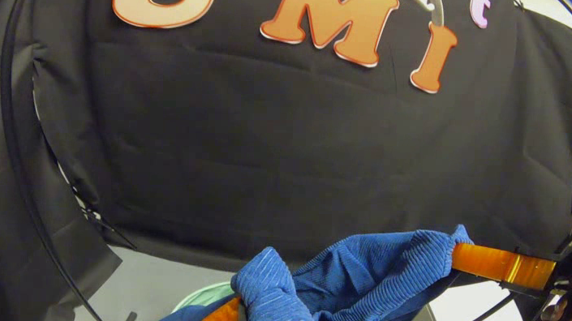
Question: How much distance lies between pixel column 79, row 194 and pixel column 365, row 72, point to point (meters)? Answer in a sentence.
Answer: The distance of pixel column 79, row 194 from pixel column 365, row 72 is about 1.073 m.

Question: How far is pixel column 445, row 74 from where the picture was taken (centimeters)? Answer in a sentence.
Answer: Pixel column 445, row 74 has a depth from the camera of 65.6 cm.

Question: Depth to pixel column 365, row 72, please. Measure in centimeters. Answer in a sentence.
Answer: Looking through the camera, pixel column 365, row 72 is about 68.2 cm away.

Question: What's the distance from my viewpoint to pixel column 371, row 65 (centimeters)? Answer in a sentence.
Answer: The z-distance from the camera to pixel column 371, row 65 is 66.8 cm.

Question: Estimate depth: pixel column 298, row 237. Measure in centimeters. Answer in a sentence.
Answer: Looking through the camera, pixel column 298, row 237 is about 99.6 cm away.

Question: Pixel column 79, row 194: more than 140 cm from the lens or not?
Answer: no

